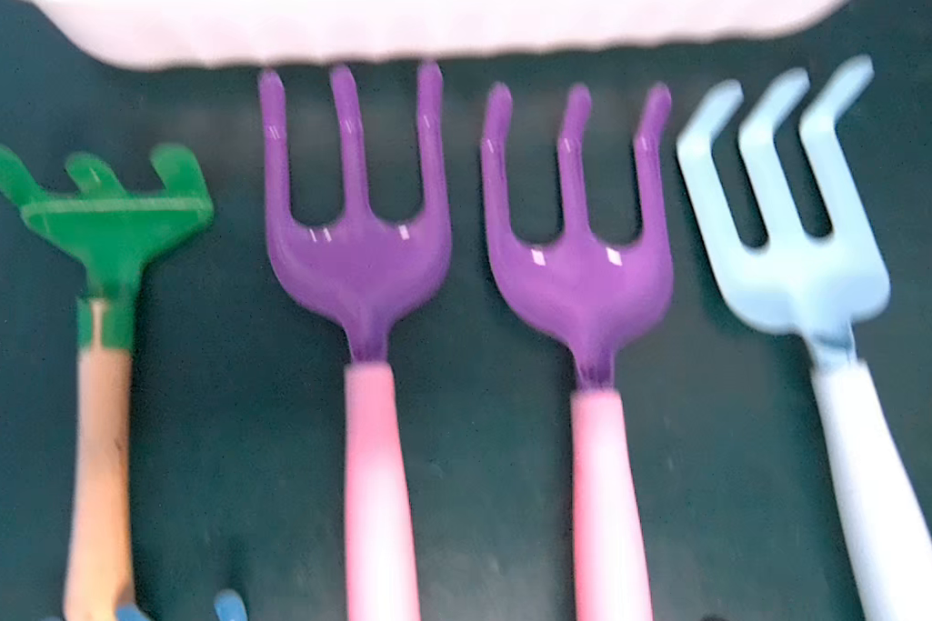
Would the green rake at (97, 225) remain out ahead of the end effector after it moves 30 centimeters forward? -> no
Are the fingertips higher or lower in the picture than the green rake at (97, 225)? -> lower
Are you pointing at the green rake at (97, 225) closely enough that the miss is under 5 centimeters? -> no
